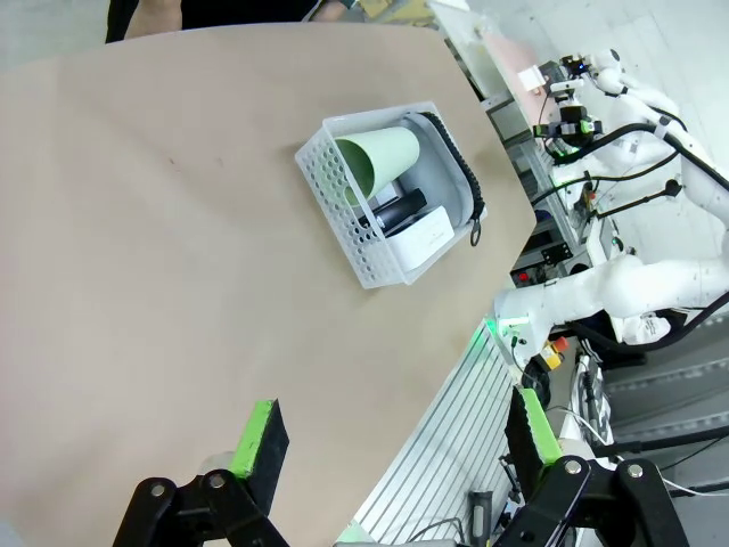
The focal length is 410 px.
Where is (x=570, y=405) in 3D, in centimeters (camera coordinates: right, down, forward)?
(58.8, 35.8, 105.0)

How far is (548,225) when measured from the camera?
185.4cm

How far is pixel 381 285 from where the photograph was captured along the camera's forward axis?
54.9 centimetres

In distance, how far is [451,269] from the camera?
685 mm

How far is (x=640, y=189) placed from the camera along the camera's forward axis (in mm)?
2396

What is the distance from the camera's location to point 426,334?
0.59 metres

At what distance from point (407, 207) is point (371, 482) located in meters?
0.37

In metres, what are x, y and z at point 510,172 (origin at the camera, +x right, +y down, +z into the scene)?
(0.379, -0.279, 1.007)

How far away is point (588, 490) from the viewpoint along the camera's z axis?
8.4 centimetres

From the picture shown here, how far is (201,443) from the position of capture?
13.10 inches

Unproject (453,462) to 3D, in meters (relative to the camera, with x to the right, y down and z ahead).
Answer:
(0.185, 0.379, 0.791)

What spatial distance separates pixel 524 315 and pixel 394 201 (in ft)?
1.85

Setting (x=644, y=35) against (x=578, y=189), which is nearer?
(x=578, y=189)

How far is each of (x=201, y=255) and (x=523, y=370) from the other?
91.6 cm

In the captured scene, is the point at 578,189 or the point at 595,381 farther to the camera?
the point at 578,189

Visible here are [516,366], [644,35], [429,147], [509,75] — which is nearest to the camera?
[429,147]

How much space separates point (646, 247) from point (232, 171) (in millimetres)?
3369

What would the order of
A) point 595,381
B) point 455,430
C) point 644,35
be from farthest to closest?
point 644,35, point 595,381, point 455,430

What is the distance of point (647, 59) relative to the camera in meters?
2.12

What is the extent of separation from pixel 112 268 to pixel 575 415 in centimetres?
114.2

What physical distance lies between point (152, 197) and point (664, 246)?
3.48 m

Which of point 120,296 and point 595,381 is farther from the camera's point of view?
point 595,381

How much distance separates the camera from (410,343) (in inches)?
22.24
